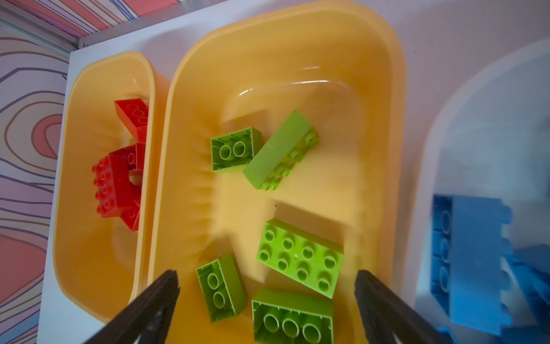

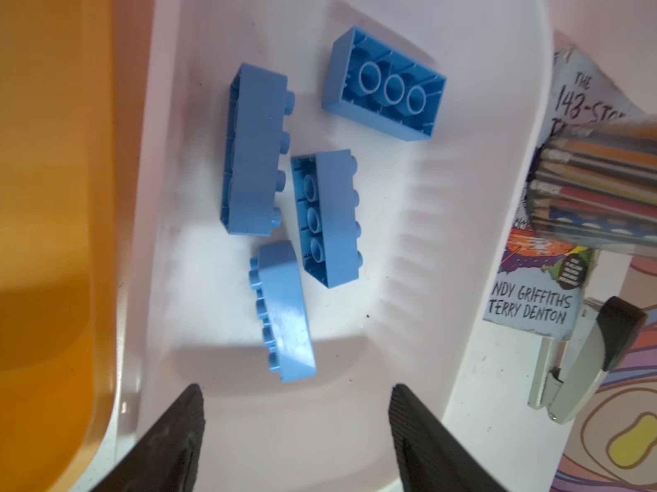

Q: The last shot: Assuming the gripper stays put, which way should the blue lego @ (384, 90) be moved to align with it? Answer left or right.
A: left
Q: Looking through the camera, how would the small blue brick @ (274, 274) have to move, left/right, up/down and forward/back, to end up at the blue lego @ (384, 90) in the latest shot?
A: 0.056 metres to the right / 0.087 metres up / 0.006 metres forward
